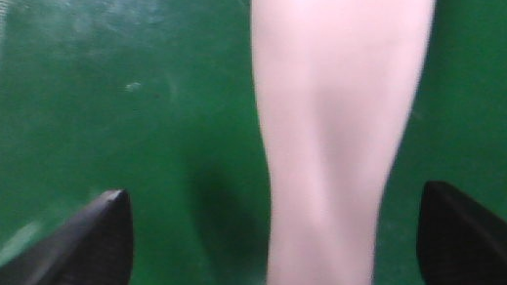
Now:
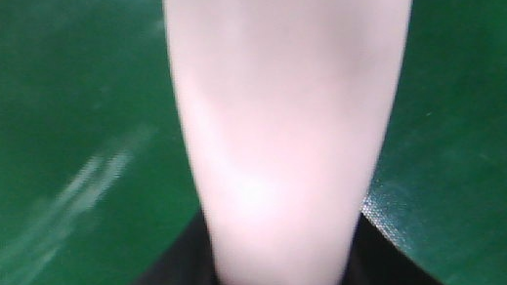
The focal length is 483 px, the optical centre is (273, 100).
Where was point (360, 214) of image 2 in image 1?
on the gripper
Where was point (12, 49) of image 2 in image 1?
[53, 168]
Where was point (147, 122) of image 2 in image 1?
[170, 245]
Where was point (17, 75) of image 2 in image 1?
[52, 192]
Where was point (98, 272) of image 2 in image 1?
out of view
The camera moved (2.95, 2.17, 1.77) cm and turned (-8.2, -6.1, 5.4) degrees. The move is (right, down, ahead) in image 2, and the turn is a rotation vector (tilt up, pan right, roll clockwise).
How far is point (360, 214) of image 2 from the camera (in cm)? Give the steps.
Match in image 1: it moves with the camera, so can't triangulate
Depth by eye ~ 10.0 cm
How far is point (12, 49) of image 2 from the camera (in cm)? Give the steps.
Match in image 1: (53, 168)
Lens distortion: small
With the camera's turn undone = (53, 168) rotated by (8.2, 6.1, -5.4) degrees = (118, 114)
Disparity in x = 118 - 12 = 106 px
Pixels from centre = 118 - 273 = -155 px
Depth = (focal length * move right - pixels from centre * move ahead) / disparity = (483 * 2.95 - (-155) * 1.77) / 106 = (1424.85 - (-274.35)) / 106 = 1699.2 / 106 = 16.0 cm
